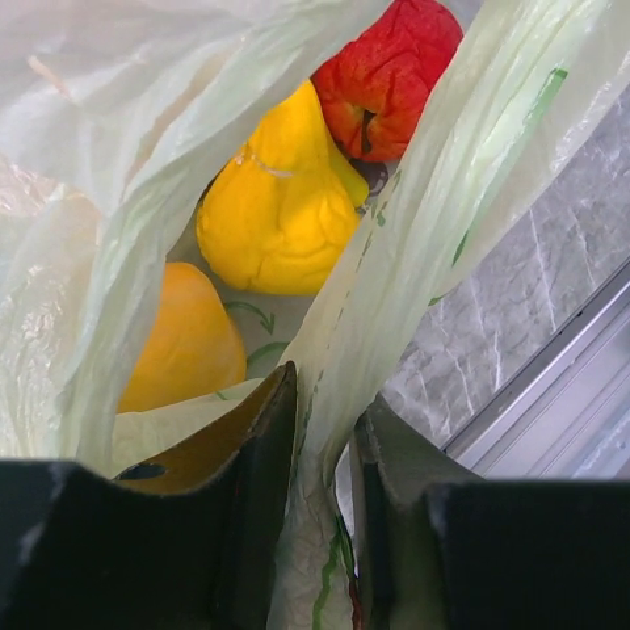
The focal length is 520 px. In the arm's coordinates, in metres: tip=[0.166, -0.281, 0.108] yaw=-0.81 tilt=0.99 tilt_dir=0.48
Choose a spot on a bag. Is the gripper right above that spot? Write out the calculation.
Bag: pixel (76, 141)
Going straight down, the gripper lands at: (252, 366)
Gap right in the image ≈ -0.071 m
Gap up in the image ≈ 0.080 m
Image right, in the arm's axes = (cos(yaw), sin(yaw)) = (cos(-0.81), sin(-0.81)) = (0.689, -0.724)
Image up, in the arm's axes = (-sin(yaw), cos(yaw)) = (0.724, 0.689)
Move = gap right × image right + gap up × image up = -0.071 × (0.689, -0.724) + 0.080 × (0.724, 0.689) = (0.009, 0.107) m
New position = tip + move = (0.166, -0.281) + (0.009, 0.107) = (0.175, -0.174) m
Length of the move = √(0.009² + 0.107²) = 0.107 m
Lined up (within 0.02 m)? 0.107 ≥ 0.02, so no
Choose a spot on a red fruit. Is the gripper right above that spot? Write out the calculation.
Red fruit: pixel (374, 88)
Going straight down, the gripper lands at: (252, 366)
Gap right in the image ≈ 0.035 m
Gap up in the image ≈ 0.113 m
Image right, in the arm's axes = (cos(yaw), sin(yaw)) = (cos(-0.81), sin(-0.81)) = (0.689, -0.724)
Image up, in the arm's axes = (-sin(yaw), cos(yaw)) = (0.724, 0.689)
Move = gap right × image right + gap up × image up = 0.035 × (0.689, -0.724) + 0.113 × (0.724, 0.689) = (0.106, 0.053) m
New position = tip + move = (0.166, -0.281) + (0.106, 0.053) = (0.272, -0.228) m
Length of the move = √(0.106² + 0.053²) = 0.119 m
Lined up (within 0.02 m)? 0.119 ≥ 0.02, so no
